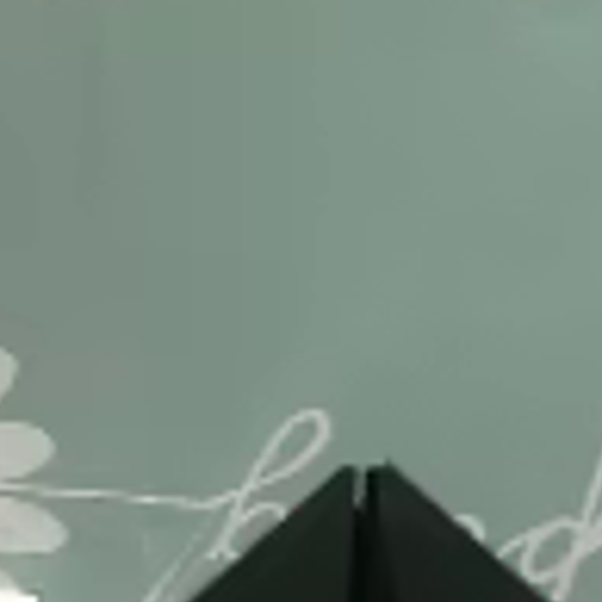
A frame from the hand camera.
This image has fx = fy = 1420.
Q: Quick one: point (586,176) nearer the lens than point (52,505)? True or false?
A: True.
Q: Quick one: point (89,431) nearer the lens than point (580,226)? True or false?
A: False.
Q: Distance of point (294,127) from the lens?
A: Approx. 28.6 cm.
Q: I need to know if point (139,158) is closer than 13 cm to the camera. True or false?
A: False.
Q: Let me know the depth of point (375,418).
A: Approx. 30.2 cm.
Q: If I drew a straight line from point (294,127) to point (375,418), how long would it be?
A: Approx. 6.4 cm.
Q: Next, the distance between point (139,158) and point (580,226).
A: Approx. 9.2 cm.
